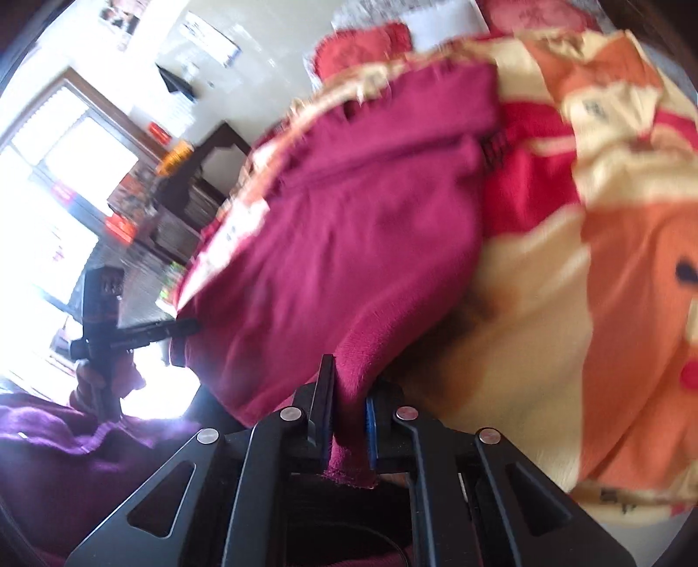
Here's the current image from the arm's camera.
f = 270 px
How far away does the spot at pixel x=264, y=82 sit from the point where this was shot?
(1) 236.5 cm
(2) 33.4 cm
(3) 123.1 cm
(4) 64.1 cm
3
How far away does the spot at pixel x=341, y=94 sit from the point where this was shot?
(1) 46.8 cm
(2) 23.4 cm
1
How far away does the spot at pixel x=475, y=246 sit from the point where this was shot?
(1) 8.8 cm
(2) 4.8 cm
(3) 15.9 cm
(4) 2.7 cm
3
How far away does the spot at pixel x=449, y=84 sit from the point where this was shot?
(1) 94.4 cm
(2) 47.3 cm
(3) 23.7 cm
3
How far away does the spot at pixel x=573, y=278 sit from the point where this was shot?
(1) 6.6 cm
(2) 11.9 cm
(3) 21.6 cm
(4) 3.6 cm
2
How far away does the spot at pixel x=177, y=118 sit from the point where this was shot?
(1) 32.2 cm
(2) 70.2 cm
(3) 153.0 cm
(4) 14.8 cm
3
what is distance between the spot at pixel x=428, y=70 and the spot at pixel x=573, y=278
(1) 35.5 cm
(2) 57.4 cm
1
